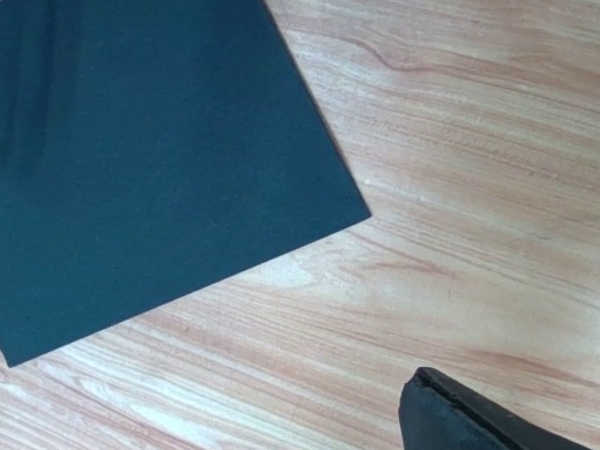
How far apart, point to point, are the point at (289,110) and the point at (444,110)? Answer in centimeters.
That's roughly 5.1 centimeters.

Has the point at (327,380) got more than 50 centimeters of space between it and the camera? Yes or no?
No

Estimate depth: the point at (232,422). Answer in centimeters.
Looks like 31.1 centimeters.

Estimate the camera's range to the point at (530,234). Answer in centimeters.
24.6 centimeters.

